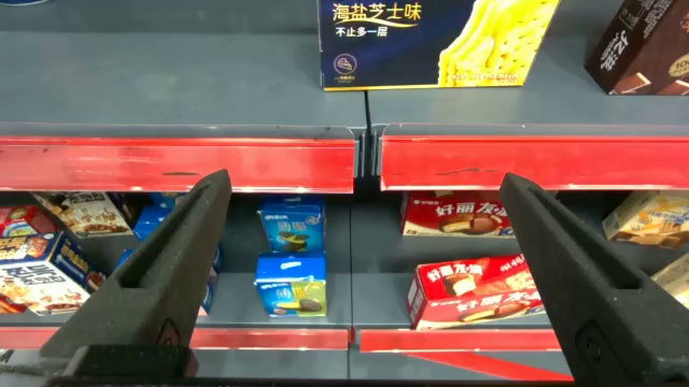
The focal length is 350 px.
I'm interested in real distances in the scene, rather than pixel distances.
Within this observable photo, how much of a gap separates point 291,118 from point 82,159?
15.3 centimetres

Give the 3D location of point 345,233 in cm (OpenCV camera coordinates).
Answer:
(0.5, 7.6, 65.3)

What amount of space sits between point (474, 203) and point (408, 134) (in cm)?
38.9

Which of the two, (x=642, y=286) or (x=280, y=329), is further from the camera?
(x=280, y=329)

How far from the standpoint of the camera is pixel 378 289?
585 millimetres

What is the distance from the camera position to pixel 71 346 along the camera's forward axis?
2.44 inches

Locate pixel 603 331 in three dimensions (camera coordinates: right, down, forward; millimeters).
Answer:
(55, 29, 73)

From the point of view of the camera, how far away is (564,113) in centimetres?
25.4

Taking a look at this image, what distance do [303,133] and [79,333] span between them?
0.640 feet

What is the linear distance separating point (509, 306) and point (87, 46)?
59.6 centimetres

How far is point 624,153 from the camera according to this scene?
24.7 cm

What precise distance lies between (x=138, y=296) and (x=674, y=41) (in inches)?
13.34

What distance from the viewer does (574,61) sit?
0.979 feet

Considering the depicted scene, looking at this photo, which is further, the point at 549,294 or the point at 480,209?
the point at 480,209

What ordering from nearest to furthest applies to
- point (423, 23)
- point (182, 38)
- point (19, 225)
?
point (423, 23) → point (182, 38) → point (19, 225)

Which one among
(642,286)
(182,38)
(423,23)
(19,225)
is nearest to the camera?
(642,286)

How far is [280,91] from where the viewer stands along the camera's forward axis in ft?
0.897

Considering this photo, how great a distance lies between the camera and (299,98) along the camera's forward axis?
0.881ft

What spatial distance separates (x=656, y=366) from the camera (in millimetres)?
62

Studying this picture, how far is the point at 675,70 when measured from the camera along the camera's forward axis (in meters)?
0.254

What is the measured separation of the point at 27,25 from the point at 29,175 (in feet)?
0.640

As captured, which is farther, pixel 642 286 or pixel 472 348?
pixel 472 348

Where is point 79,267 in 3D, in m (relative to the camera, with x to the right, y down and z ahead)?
(-0.378, 0.107, 0.501)
